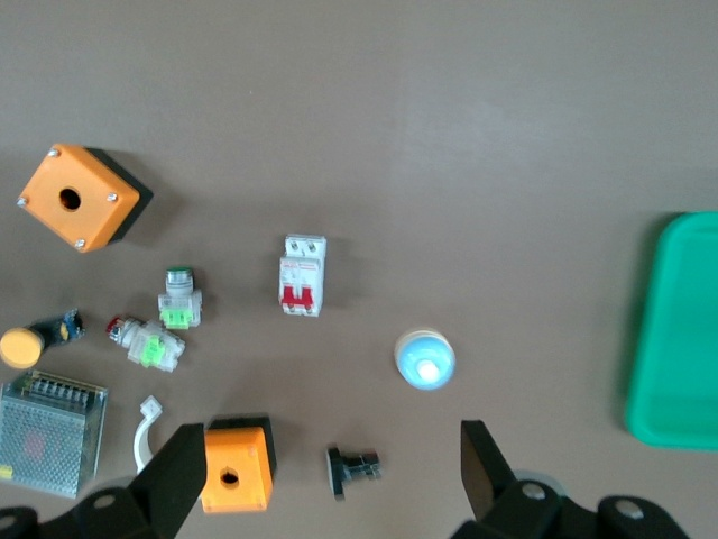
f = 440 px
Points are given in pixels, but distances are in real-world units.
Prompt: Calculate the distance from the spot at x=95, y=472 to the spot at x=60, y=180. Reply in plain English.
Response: The straight-line distance between the spot at x=95, y=472 and the spot at x=60, y=180 is 0.378 m.

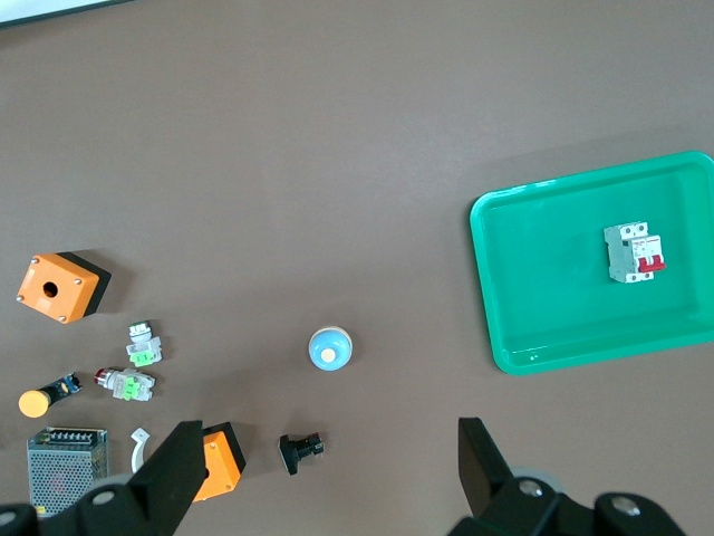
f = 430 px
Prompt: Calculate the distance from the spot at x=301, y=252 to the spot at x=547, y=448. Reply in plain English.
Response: The straight-line distance between the spot at x=301, y=252 and the spot at x=547, y=448 is 0.478 m.

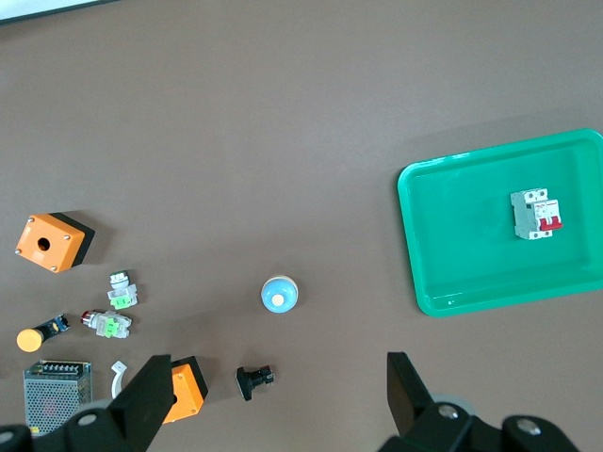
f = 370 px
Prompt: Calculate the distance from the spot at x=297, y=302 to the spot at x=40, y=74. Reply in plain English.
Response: The straight-line distance between the spot at x=297, y=302 and the spot at x=40, y=74 is 0.595 m.

